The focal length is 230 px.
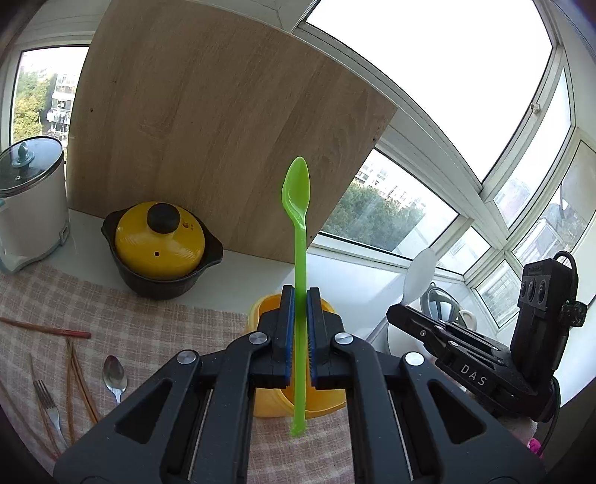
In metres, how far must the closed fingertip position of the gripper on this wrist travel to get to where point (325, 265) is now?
0.480

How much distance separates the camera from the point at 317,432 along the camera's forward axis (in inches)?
10.07

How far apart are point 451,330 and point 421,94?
53.4 cm

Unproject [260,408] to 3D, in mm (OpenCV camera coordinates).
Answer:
(-45, 204, 211)

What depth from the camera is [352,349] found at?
72 mm

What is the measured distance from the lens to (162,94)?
0.246 meters

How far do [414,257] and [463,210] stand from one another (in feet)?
0.961

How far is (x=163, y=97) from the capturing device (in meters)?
0.251

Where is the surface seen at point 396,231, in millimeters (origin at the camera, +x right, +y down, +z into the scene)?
(337, -15, 741)

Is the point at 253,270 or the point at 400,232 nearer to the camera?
the point at 253,270

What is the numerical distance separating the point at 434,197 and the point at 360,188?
315 millimetres

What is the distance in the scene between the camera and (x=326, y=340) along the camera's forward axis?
7.8 centimetres

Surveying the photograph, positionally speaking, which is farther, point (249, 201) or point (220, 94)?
point (249, 201)

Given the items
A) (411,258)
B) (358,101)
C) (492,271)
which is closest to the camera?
(358,101)

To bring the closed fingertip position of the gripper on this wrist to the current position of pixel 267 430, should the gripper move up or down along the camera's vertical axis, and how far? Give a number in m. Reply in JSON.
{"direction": "down", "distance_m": 0.236}

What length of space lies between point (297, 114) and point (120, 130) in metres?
0.291

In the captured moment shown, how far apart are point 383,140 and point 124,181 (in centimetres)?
50.7

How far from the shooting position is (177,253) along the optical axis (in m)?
0.279

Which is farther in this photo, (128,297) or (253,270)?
(253,270)

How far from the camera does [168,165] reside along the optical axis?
32.0 centimetres

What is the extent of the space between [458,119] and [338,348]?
0.725 meters

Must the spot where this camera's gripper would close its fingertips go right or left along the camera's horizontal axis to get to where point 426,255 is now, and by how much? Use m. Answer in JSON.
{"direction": "right", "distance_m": 0.110}

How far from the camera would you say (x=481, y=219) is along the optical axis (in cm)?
71.7

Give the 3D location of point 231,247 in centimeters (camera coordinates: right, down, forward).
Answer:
(-14.0, 2.4, 46.4)

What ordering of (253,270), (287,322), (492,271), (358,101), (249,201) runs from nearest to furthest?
(287,322) → (358,101) → (249,201) → (253,270) → (492,271)

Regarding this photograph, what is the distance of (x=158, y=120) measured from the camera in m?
0.269

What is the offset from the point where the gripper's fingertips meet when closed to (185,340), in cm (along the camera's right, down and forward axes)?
(-16.4, 11.7, 14.7)
